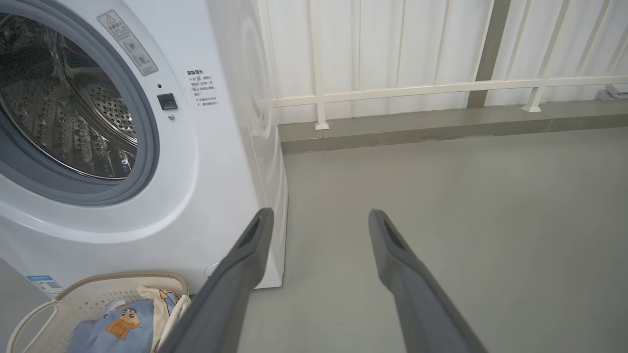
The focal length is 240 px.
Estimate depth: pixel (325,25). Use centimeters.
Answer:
101.6 cm from the camera.
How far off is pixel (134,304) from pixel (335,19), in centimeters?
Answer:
It comes to 113.4 cm.
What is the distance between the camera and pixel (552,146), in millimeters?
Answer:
Depth: 983 mm.
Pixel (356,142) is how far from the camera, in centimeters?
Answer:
Pixel (356,142) sits about 114.4 cm away.
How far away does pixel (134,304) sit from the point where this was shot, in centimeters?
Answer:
Roughly 43.9 cm.
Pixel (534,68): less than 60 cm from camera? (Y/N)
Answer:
N
